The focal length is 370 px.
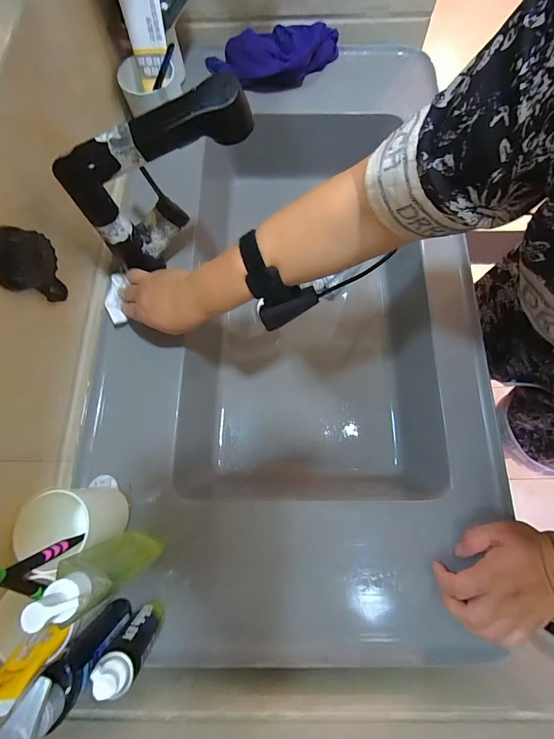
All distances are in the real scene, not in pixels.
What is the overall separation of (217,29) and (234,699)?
37.27 inches

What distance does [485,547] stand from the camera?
388mm

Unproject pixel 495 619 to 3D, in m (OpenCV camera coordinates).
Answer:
(0.214, 0.240, 0.370)

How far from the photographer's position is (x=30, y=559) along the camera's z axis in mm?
344

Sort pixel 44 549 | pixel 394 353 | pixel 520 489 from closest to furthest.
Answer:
1. pixel 44 549
2. pixel 394 353
3. pixel 520 489

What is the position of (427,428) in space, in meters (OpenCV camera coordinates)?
(0.209, 0.078, 0.504)

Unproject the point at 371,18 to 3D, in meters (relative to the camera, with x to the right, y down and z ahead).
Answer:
(0.164, -0.611, 0.575)

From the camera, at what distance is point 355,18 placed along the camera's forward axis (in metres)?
0.576

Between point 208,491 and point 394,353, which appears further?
point 394,353

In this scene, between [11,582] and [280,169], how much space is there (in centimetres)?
69.8

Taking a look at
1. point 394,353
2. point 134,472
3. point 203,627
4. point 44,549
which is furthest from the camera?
point 394,353

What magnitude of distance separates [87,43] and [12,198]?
0.893 ft

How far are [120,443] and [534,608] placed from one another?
477 millimetres

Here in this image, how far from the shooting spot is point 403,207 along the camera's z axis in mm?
261

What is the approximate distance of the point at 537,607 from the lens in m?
0.368

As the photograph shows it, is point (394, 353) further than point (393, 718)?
Yes

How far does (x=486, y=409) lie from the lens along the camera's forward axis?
45.1cm

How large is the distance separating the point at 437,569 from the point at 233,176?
0.694m

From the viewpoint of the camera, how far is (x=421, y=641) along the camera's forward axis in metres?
0.388

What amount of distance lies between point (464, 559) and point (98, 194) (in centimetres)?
54.5

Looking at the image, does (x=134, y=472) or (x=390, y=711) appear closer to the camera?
(x=390, y=711)

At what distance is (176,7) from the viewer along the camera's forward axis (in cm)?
48.8

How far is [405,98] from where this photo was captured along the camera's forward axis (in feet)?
1.860
